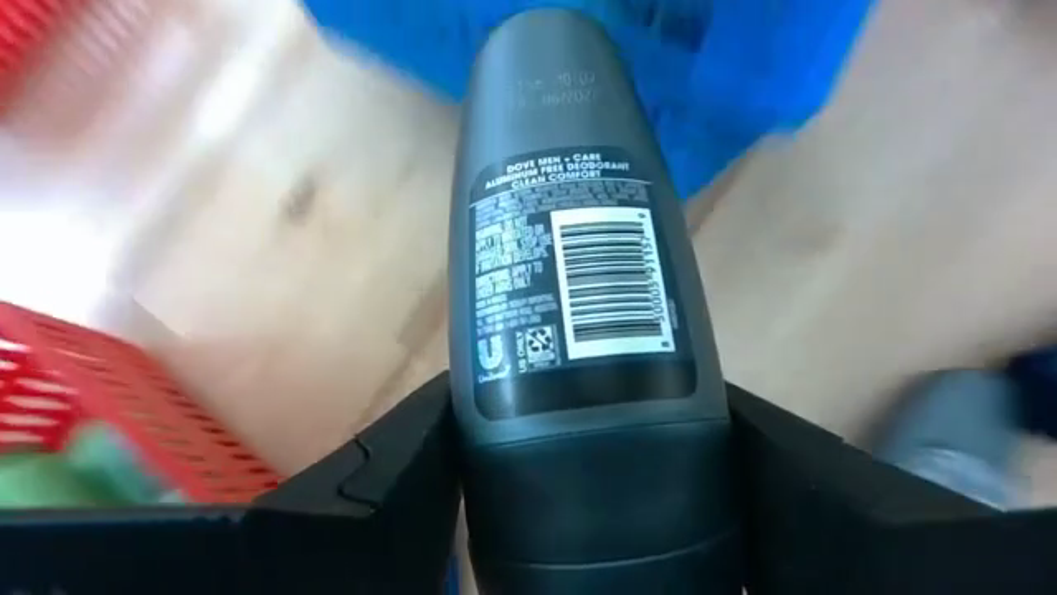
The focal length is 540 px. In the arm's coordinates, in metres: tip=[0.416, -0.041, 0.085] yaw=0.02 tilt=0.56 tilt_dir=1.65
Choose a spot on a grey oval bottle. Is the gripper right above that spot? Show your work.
Grey oval bottle: pixel (577, 248)
Going straight down, the gripper lands at: (582, 395)
Offset right in the image ≈ -0.003 m
Offset up in the image ≈ 0.021 m
Image right, in the arm's axes = (cos(yaw), sin(yaw)) = (cos(0.02), sin(0.02)) = (1.000, 0.020)
Image up, in the arm's axes = (-sin(yaw), cos(yaw)) = (-0.020, 1.000)
Move = offset right · image right + offset up · image up = -0.003 · (1.000, 0.020) + 0.021 · (-0.020, 1.000) = (-0.003, 0.021) m
Target = tip + move = (0.416, -0.041) + (-0.003, 0.021) = (0.413, -0.020) m
Distance to move = √((-0.003)² + 0.021²) = 0.021 m
Lined up (within 0.02 m)? 0.021 ≥ 0.02, so no
